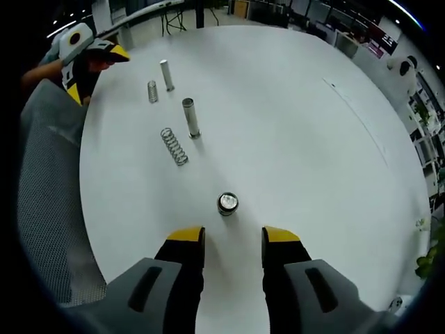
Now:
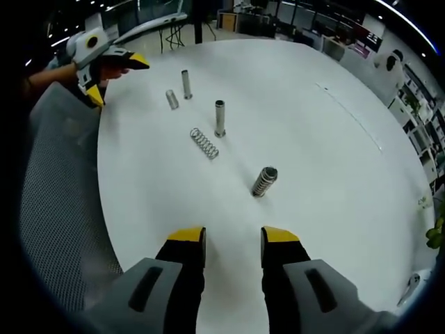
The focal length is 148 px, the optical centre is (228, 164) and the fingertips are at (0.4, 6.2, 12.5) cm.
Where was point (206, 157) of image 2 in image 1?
[174, 162]
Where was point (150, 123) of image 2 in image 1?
[130, 117]
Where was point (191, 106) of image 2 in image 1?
[172, 100]
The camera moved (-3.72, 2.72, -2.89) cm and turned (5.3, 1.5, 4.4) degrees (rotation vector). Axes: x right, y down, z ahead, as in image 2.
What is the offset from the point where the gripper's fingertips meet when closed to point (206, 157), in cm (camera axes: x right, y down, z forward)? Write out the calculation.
Match in image 1: (174, 162)
Lens distortion: small
Corrected for the turn = (174, 162) rotated by (-5.3, -1.5, -4.4) degrees = (170, 180)
Shift in x = 170 - 206 = -36 px
Pixels from centre = 170 - 228 = -58 px
Depth = (focal length × move right - pixels from centre × move ahead) / shift = (148 × (-3.72) - (-58) × (-2.89)) / (-36) = (-550.56 - 167.62) / (-36) = -718.18 / (-36) = 19.9 cm
Right of the camera = (x - centre x) × depth / focal length = (206 - 228) × 19.9 / 148 = -3.0 cm
Down from the camera = (y - centre y) × depth / focal length = (157 - 164) × 19.9 / 148 = -0.9 cm
Offset = (right, down, depth) - fingertips = (-3.0, -0.9, 19.9) - (0.4, 6.2, 12.5) = (-3.4, -7.1, 7.4) cm
If I closed now, would that point be between the fingertips? no
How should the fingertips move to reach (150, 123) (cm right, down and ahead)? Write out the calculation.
Match in image 1: (130, 117)
Lens distortion: too large to triangulate
Depth by eye ≈ 22.4 cm
Right of the camera ≈ -13.5 cm
Down from the camera ≈ -7.1 cm
Offset = (right, down, depth) - fingertips = (-13.5, -7.1, 22.4) - (0.4, 6.2, 12.5) = (-13.9, -13.3, 9.9) cm
If I closed now, would that point be between the fingertips? no
